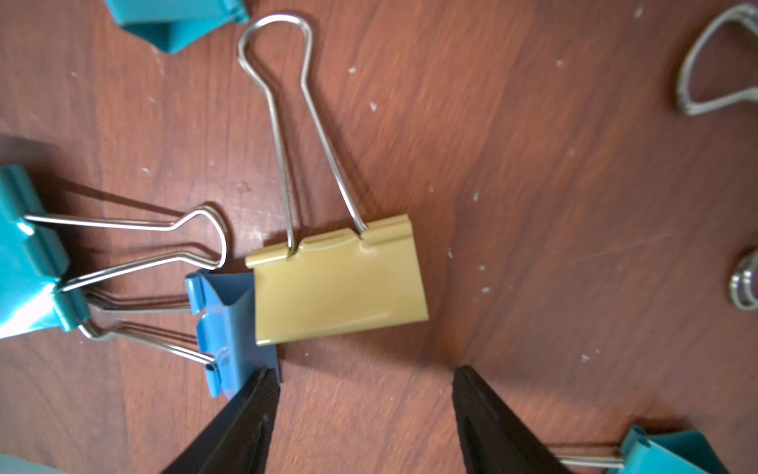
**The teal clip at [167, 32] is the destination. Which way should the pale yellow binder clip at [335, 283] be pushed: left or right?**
Left

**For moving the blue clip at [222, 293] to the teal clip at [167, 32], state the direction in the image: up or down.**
Up

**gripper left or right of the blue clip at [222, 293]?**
Right

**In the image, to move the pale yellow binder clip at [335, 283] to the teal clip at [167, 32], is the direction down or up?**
Up

